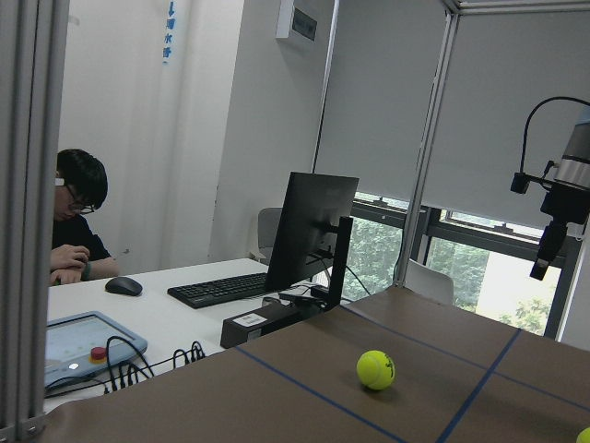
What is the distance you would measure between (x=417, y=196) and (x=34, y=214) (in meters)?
1.158

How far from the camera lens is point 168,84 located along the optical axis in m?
2.548

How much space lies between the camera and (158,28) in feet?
8.246

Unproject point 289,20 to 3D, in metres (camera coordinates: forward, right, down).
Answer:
(2.522, -0.028, -1.195)

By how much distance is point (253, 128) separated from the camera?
8.354 feet

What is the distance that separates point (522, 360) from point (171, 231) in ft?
6.778

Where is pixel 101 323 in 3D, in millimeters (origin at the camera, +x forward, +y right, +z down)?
(990, -446, 231)

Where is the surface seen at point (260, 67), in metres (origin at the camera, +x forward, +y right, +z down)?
(2.489, -0.199, -0.906)

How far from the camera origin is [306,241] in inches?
47.43

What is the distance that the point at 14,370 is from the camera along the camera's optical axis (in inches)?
19.22

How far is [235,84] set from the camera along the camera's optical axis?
2.362m

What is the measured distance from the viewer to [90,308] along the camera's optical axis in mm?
1114

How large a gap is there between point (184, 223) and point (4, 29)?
2.166 m

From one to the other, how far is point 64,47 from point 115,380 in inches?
23.11

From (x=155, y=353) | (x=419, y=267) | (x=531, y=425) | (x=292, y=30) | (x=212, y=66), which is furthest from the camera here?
(x=292, y=30)

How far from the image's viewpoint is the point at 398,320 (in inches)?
45.19

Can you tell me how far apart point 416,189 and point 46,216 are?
1145mm

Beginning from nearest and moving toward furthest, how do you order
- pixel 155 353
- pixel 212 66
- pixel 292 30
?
pixel 155 353 → pixel 212 66 → pixel 292 30

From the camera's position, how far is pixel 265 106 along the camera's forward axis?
101.58 inches

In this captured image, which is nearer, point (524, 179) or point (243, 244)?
point (524, 179)

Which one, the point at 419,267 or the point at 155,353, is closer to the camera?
the point at 155,353

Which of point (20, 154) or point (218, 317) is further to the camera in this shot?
point (218, 317)

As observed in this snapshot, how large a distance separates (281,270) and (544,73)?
2054 millimetres
